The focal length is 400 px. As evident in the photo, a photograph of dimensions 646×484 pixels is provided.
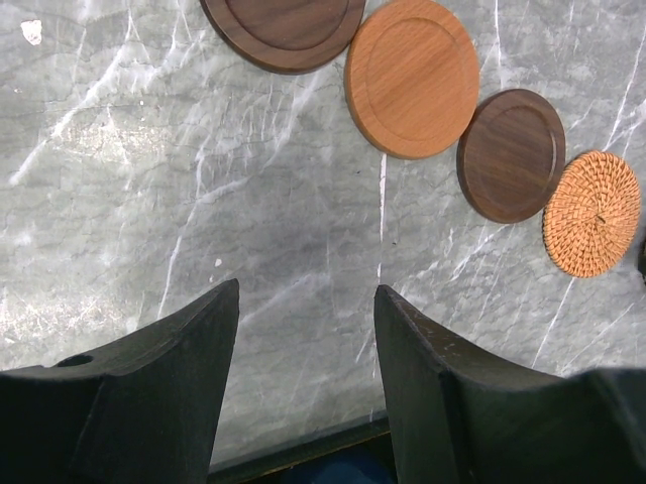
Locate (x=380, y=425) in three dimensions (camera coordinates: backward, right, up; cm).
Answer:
(-27.0, 4.0, -12.4)

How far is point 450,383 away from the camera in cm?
6.3

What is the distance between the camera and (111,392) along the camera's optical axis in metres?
0.061

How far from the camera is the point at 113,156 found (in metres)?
0.194

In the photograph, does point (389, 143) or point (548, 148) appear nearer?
point (389, 143)

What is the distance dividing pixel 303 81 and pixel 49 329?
0.186 meters

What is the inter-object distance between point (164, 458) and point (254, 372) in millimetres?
161

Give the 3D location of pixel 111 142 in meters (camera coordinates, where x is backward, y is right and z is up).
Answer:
(-0.193, -0.103, 0.050)

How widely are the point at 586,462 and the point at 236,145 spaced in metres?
0.204

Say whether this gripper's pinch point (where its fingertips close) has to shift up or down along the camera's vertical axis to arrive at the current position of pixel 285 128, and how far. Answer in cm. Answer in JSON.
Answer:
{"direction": "up", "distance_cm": 8.2}

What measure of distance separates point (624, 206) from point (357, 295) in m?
0.235

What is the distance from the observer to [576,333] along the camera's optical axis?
330 mm

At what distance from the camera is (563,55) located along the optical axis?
0.896 ft

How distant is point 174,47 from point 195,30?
0.014 m

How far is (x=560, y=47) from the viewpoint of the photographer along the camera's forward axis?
0.889 ft

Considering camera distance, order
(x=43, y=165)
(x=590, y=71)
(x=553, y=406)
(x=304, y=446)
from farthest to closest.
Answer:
(x=590, y=71) → (x=304, y=446) → (x=43, y=165) → (x=553, y=406)

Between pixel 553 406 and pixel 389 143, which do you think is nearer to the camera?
pixel 553 406

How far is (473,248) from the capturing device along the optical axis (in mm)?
277

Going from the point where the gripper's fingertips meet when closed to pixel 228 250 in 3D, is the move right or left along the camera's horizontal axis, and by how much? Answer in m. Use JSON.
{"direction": "left", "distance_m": 0.046}

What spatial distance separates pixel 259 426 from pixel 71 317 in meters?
0.127

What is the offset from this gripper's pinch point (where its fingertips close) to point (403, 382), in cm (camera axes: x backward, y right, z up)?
(5.2, 2.6, -1.6)

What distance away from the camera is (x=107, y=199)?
19.6 cm

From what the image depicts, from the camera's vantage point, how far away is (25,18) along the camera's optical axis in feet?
0.569

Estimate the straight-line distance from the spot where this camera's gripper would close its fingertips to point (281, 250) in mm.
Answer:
85

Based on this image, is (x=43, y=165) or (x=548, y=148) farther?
(x=548, y=148)

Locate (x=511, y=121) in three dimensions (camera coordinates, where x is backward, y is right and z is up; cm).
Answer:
(-26.1, 12.6, 8.2)

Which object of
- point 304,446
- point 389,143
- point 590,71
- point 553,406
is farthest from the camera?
point 590,71
